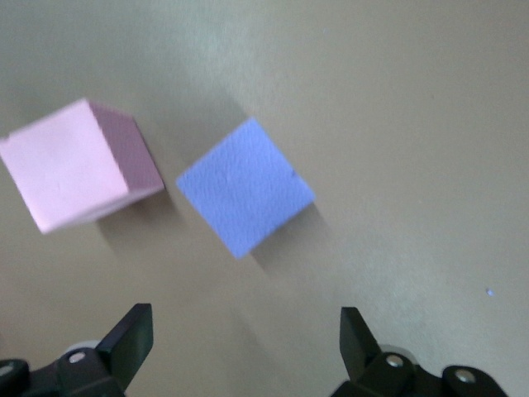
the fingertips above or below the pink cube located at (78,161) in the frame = below
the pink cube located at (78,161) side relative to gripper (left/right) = left
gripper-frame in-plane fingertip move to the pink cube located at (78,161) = left by 10.1 centimeters / up by 8.4 centimeters
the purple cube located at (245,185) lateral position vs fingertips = left by 0.2 centimeters
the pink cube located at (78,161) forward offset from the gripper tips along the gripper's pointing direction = 3.1 centimeters
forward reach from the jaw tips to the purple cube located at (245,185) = 2.7 centimeters
